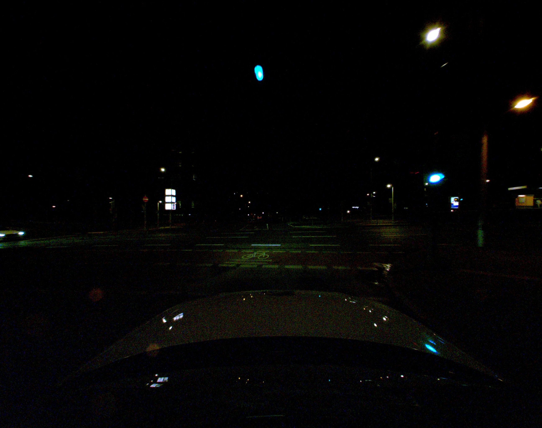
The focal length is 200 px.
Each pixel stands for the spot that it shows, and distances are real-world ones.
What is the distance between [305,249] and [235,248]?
3.22 metres

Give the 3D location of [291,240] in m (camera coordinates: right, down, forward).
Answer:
(0.98, 1.63, 11.90)

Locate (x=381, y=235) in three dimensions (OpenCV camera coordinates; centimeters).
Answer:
(714, 150, 1360)

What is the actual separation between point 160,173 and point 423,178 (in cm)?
6390

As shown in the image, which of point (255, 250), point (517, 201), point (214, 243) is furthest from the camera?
point (517, 201)

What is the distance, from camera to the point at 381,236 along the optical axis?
13.0 meters

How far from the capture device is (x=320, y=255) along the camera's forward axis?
302 inches

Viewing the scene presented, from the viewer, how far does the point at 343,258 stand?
717 centimetres

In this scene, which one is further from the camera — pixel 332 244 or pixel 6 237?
pixel 6 237

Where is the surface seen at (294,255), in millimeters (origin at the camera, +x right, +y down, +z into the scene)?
(763, 1590, 7658)

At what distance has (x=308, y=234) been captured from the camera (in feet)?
49.5

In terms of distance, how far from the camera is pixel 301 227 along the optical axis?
20753mm

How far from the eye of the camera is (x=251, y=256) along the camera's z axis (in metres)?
7.61

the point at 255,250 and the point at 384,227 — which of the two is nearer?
the point at 255,250

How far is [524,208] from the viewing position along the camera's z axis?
27102 mm

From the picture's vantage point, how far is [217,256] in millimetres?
7488

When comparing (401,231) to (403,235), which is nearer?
(403,235)

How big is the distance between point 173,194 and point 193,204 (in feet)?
143

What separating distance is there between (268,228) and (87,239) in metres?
15.5

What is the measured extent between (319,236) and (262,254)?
23.0 feet

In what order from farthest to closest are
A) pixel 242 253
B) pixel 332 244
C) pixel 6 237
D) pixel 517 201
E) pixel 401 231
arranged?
pixel 517 201, pixel 6 237, pixel 401 231, pixel 332 244, pixel 242 253

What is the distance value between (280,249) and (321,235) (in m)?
5.82

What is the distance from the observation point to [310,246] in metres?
9.83
